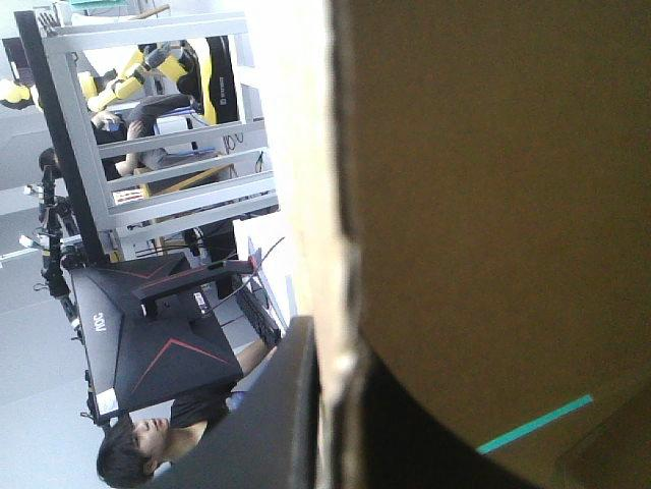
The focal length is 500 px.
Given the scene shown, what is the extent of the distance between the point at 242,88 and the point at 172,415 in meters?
2.064

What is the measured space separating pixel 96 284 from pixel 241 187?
0.671 m

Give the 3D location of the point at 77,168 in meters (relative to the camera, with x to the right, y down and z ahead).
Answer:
(-0.794, -0.166, 1.655)

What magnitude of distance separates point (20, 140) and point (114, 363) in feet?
14.131

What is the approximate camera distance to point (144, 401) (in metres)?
1.360

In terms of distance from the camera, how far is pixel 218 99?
3.389 meters

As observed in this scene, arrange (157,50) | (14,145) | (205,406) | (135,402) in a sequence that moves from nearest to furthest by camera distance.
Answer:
1. (135,402)
2. (205,406)
3. (157,50)
4. (14,145)

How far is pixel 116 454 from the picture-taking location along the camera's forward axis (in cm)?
174.2

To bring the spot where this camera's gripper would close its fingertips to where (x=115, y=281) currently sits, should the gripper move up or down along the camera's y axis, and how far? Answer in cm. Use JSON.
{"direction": "down", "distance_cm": 17.9}

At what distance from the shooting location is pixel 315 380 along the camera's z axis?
0.306ft

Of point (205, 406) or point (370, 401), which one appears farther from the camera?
point (205, 406)

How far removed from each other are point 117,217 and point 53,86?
49.6 centimetres

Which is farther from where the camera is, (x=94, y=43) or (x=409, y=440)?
(x=94, y=43)

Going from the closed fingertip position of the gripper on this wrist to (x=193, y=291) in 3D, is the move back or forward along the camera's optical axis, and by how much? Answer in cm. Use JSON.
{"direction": "forward", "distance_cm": 160.7}

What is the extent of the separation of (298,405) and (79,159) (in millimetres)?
1777

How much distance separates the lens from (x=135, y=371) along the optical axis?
1.436 meters

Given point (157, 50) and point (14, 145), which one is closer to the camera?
point (157, 50)

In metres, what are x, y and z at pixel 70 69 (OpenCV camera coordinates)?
(-0.779, -0.466, 1.581)

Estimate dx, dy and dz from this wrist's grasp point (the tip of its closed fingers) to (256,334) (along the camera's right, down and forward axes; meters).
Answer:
(-0.259, 0.428, 1.890)

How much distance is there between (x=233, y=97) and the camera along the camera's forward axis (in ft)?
11.200

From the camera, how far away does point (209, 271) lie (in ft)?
5.502

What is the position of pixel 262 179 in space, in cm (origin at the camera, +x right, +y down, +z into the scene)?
(-24.9, -17.0, 214.1)

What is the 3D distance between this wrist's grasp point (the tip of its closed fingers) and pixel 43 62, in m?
1.690

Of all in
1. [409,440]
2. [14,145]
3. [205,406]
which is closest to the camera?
[409,440]

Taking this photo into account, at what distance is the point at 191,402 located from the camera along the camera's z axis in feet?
6.206

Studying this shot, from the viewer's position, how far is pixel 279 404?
7.9 cm

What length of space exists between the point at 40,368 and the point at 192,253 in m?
1.929
